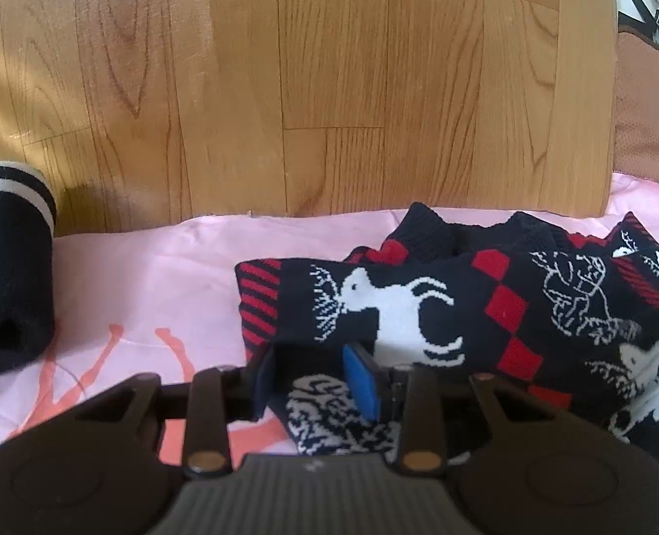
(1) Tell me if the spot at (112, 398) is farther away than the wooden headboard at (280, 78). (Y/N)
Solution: N.
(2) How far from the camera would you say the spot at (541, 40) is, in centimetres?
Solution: About 25.5 centimeters.
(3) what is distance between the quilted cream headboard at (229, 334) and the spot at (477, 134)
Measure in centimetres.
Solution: No quilted cream headboard in this image.
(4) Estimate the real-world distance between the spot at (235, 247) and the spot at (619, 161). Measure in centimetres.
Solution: About 43.5 centimeters.
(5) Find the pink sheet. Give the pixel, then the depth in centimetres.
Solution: (148, 284), 23.0 centimeters
